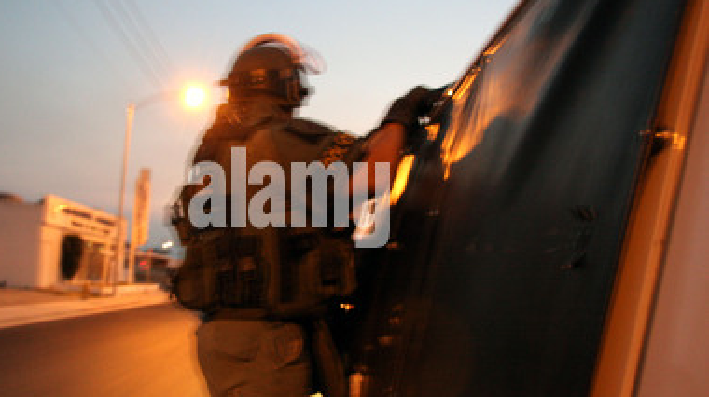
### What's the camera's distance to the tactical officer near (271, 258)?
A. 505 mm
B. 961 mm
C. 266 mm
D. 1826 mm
D

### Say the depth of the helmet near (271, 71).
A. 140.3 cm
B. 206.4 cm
B

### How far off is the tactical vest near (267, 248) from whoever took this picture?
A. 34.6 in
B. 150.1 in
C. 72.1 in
C

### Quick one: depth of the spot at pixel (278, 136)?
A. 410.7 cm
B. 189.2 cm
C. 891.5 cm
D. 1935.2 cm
B

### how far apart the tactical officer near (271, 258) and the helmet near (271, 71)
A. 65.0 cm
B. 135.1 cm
A

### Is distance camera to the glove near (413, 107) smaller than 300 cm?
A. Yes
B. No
A

